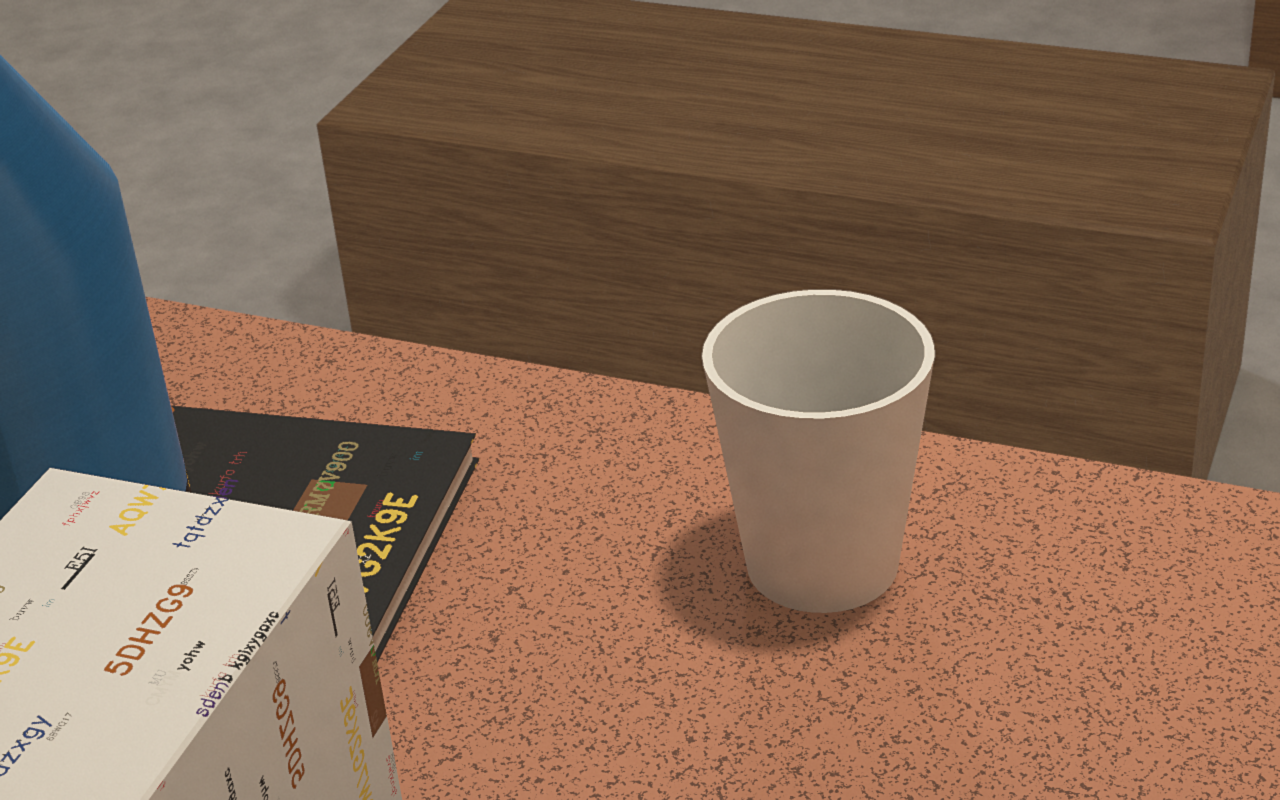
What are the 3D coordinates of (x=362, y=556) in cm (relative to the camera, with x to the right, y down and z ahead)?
(-9.2, 5.2, 70.7)

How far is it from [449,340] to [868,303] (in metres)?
1.36

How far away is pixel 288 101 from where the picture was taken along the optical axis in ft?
8.81

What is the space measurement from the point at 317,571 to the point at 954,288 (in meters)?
1.42

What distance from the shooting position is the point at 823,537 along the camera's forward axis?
0.66 metres

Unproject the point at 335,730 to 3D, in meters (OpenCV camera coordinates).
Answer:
(-0.058, 0.063, 0.403)

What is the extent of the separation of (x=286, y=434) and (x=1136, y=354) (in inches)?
43.55

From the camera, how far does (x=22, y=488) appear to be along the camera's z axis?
17.70 inches

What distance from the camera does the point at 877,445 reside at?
0.64 m

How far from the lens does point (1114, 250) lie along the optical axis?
1689 millimetres

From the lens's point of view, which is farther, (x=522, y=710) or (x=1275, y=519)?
(x=1275, y=519)

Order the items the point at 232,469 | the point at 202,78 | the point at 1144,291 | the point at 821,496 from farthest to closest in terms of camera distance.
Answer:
1. the point at 202,78
2. the point at 1144,291
3. the point at 232,469
4. the point at 821,496

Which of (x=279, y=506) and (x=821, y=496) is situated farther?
(x=279, y=506)

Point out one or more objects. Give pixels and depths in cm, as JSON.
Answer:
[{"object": "cup", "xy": [820, 465], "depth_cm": 64.2}]

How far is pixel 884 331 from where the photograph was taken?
26.79 inches

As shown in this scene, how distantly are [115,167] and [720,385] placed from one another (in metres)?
2.05

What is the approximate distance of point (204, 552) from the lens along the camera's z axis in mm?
390

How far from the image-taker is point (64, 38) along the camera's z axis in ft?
9.48
